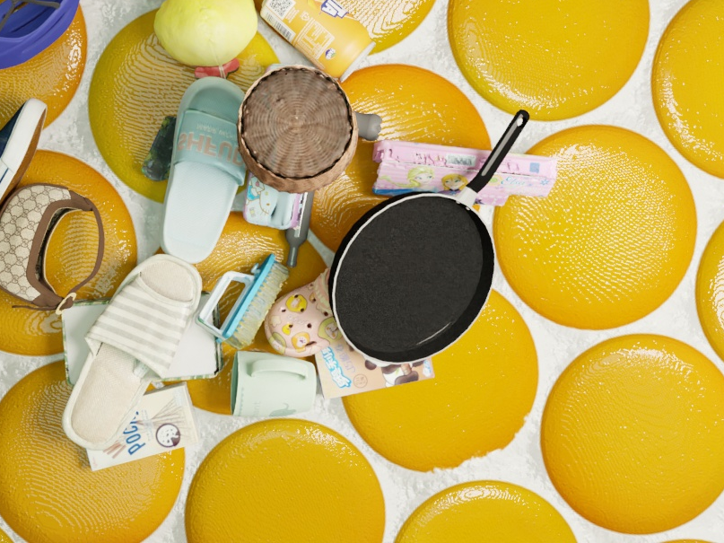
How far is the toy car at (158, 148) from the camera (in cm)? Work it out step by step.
Opposite edges: (167, 116), (155, 181)
Physical size parallel to the image plane: about 8.8 cm
Size in pixels = sqrt((167 - 155)^2 + (181 - 116)^2) = 66 px
Focal length: about 820 px
Distance = focal length * physical size / size in pixels = 820 * 8.8 / 66 = 109.3 cm
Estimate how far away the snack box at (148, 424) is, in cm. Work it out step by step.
Opposite edges: (86, 452), (195, 423)
Physical size parallel to the image plane: about 15.1 cm
Size in pixels = sqrt((195 - 86)^2 + (452 - 423)^2) = 113 px
Distance = focal length * physical size / size in pixels = 820 * 15.1 / 113 = 109.6 cm
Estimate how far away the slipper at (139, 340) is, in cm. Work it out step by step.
Opposite edges: (189, 263), (68, 437)
Physical size parallel to the image plane: about 26.9 cm
Size in pixels = sqrt((189 - 68)^2 + (437 - 263)^2) = 212 px
Distance = focal length * physical size / size in pixels = 820 * 26.9 / 212 = 104.0 cm
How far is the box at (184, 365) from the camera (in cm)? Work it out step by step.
Opposite edges: (63, 351), (221, 344)
Physical size parallel to the image plane: about 20.9 cm
Size in pixels = sqrt((221 - 63)^2 + (351 - 344)^2) = 158 px
Distance = focal length * physical size / size in pixels = 820 * 20.9 / 158 = 108.5 cm
